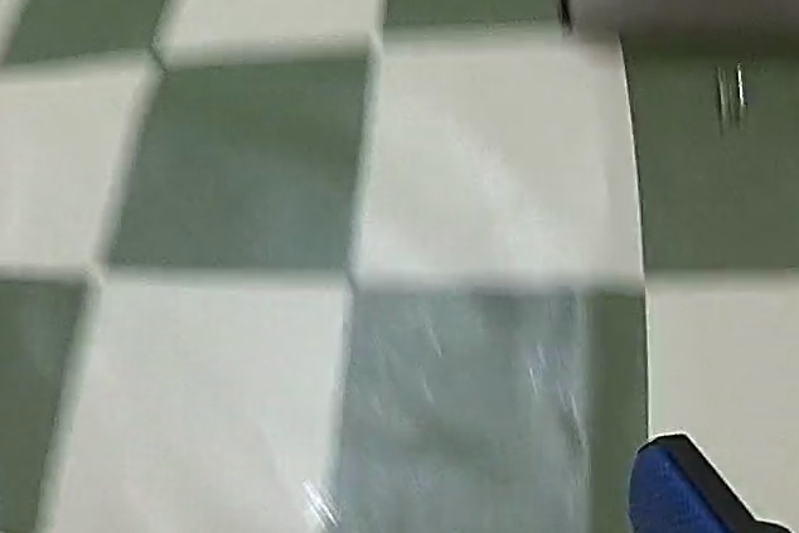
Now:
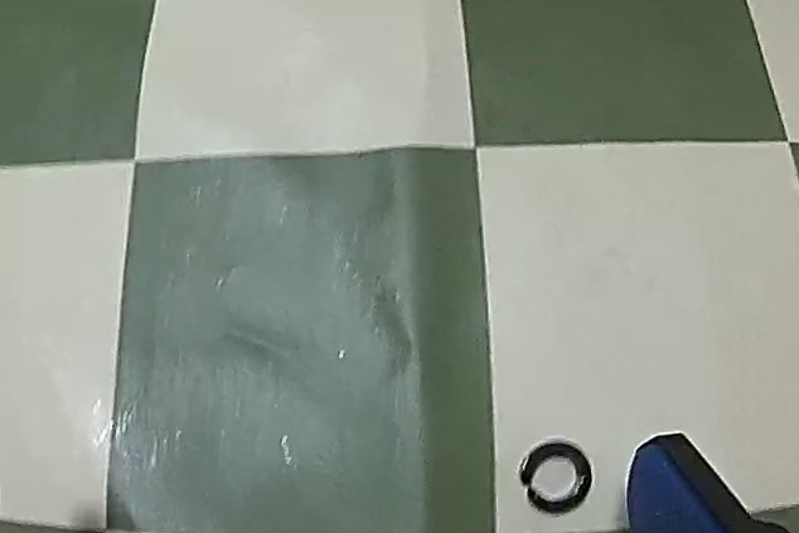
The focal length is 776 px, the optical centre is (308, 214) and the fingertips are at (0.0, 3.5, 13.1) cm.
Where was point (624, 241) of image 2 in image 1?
[762, 362]
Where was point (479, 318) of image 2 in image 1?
[639, 426]
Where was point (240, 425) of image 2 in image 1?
[434, 511]
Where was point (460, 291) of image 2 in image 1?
[625, 404]
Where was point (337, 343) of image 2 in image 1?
[522, 448]
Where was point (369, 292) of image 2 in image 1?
[552, 407]
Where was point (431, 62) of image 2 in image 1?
[609, 199]
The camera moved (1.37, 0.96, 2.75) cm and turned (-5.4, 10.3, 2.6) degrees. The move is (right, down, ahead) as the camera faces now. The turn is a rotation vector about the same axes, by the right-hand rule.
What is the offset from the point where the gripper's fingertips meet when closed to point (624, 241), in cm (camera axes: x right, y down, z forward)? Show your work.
In image 1: (762, 362)
Lens distortion: too large to triangulate
Depth ≈ 14.7 cm
Right of the camera ≈ 6.4 cm
Down from the camera ≈ 0.5 cm
Offset = (right, down, depth) − fingertips = (6.4, 0.5, 14.7) − (0.0, 3.5, 13.1) = (6.4, -3.0, 1.6) cm
If I closed now, would that point be between the fingertips? no
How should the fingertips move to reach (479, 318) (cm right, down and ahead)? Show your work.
In image 1: (639, 426)
Lens distortion: too large to triangulate
Depth ≈ 14.4 cm
Right of the camera = (x − centre x) × depth / focal length = (479 − 308) × 14.4 / 776 = 3.2 cm
Down from the camera = (y − centre y) × depth / focal length = (318 − 214) × 14.4 / 776 = 1.9 cm
Offset = (right, down, depth) − fingertips = (3.2, 1.9, 14.4) − (0.0, 3.5, 13.1) = (3.2, -1.6, 1.3) cm
If I closed now, would that point be between the fingertips? no
